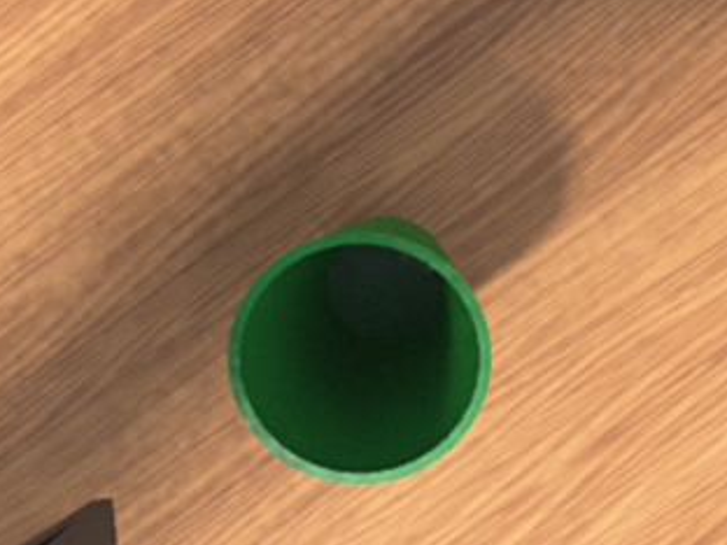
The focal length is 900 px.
At what distance from the camera does the point at column 1, row 418 appear, in meters? -> 0.346 metres
Tell me the distance between the camera and the cup located at column 360, row 355. Give it in meters. -> 0.307 metres
Estimate the camera's range to the point at column 422, row 527. Give it in meters. -> 0.341 metres
